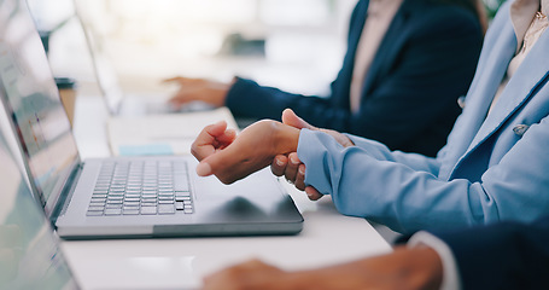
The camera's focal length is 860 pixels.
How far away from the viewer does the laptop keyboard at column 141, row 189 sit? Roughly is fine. approx. 94 centimetres
